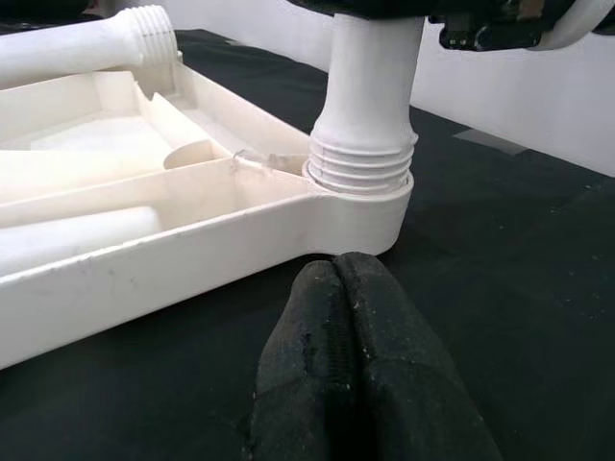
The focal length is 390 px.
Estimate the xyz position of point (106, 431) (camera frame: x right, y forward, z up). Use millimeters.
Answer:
(-68, 129, -66)

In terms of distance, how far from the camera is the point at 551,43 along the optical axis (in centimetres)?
15.1

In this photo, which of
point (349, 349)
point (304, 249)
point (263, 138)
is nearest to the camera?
point (349, 349)

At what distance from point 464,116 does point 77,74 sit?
36.1 cm

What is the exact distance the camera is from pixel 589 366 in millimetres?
163

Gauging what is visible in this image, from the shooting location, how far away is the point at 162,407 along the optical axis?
0.14 m

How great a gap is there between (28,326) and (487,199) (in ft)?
0.89

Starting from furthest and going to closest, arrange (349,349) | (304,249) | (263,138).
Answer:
(263,138) → (304,249) → (349,349)

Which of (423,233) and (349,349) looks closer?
(349,349)

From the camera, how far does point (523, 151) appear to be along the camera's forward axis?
36.0cm

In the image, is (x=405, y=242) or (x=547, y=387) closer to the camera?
(x=547, y=387)

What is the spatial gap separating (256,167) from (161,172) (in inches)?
1.71

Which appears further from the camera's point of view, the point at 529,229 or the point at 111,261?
the point at 529,229

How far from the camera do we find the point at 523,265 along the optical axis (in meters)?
0.22

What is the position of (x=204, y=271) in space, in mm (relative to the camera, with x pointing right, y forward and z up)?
(-44, 163, -16)

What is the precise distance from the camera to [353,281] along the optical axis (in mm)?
77

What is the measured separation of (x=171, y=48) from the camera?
1.098 feet

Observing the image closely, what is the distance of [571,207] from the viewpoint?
0.28m

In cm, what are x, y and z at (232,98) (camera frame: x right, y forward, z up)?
(-6.2, 30.4, 10.4)

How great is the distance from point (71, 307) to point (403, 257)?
0.16m

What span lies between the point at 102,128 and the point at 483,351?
0.32 meters

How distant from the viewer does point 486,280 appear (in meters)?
0.20
